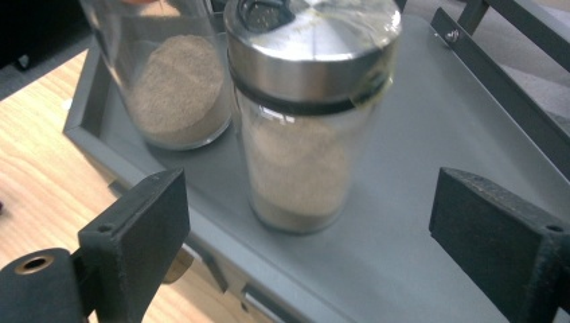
(1) When you look at this photo, can you tell me which of the two, the point at (42, 246) or the point at (23, 139), is positioned farther away from the camera that took it?
Solution: I think the point at (23, 139).
(2) Estimate the real-world distance between the point at (23, 139) and the point at (14, 121).
Solution: I get 3.6 cm.
(3) How far back from the lens is the point at (14, 121)?
Solution: It's 35.0 cm away.
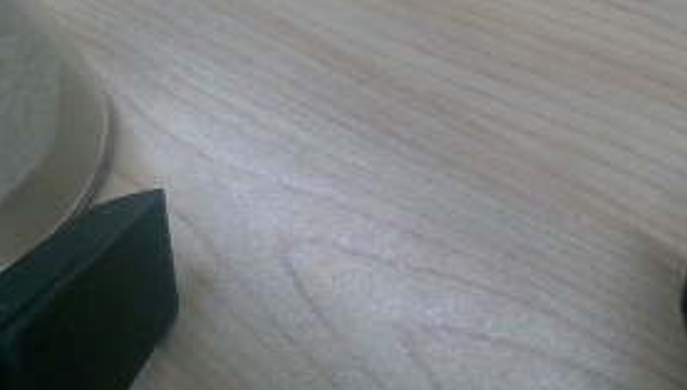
(4) When you look at this photo, can you tell me which of the two, the point at (680, 349) or the point at (502, 21), is positioned farther away from the camera that took it?
Solution: I think the point at (502, 21).
(5) Estimate the real-world distance between the point at (13, 1) and the point at (383, 45).
Solution: I get 6.4 cm.
(6) How far back from the lens is the point at (13, 1)?
Solution: It's 7.9 cm away.
